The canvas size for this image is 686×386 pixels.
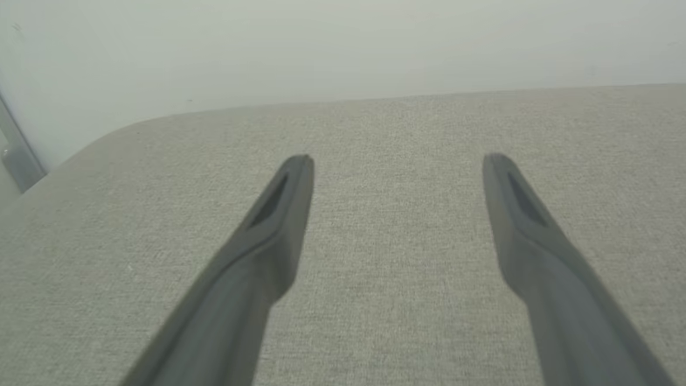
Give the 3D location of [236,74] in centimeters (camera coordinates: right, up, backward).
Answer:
(-17.1, 19.2, -70.7)

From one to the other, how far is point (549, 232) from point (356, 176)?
26.8 centimetres

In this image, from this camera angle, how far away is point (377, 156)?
0.363 metres

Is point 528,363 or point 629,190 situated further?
point 629,190

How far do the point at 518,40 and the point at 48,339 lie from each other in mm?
604

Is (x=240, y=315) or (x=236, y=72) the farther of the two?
(x=236, y=72)

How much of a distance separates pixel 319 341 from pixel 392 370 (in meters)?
0.042

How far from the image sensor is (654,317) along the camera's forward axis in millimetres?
200

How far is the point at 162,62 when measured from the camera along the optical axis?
2.361 ft

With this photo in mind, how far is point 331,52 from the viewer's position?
0.648 metres

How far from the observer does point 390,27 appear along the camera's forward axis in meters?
0.606

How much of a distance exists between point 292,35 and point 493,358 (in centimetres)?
56.1

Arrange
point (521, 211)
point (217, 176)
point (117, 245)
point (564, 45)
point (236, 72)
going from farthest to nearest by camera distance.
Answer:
point (236, 72), point (564, 45), point (217, 176), point (117, 245), point (521, 211)

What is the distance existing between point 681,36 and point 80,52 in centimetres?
94.3

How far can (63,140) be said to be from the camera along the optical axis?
0.864 m

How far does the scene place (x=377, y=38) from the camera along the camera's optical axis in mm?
619

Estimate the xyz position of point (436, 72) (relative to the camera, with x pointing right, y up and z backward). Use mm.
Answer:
(144, 187, -634)

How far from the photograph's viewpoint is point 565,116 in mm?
365

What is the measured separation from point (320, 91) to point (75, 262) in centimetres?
44.3

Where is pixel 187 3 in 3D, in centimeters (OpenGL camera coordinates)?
(-23.2, 28.2, -64.7)

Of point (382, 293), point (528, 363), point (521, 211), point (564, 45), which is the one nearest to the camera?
point (521, 211)

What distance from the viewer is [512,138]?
348mm

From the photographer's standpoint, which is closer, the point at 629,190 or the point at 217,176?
the point at 629,190
